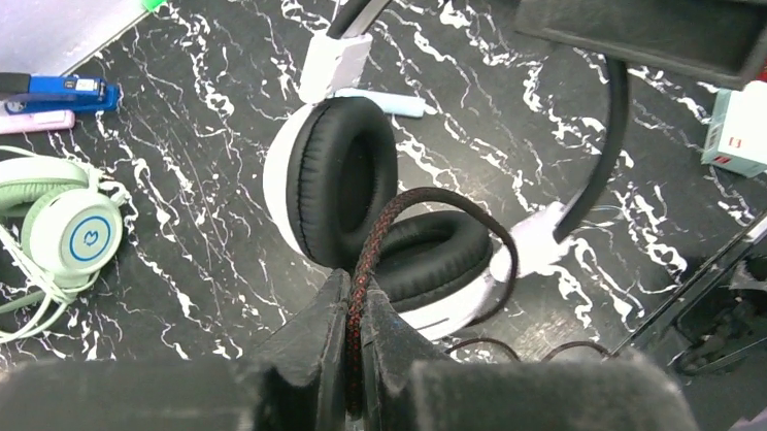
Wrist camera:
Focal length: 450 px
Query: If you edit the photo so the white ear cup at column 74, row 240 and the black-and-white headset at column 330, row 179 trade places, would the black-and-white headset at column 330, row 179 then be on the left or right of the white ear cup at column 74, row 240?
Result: left
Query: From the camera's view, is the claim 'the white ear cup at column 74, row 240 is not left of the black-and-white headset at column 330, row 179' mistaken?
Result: yes
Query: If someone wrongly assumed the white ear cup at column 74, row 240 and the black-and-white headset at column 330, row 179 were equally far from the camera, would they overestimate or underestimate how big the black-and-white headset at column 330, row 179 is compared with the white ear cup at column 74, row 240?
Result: overestimate
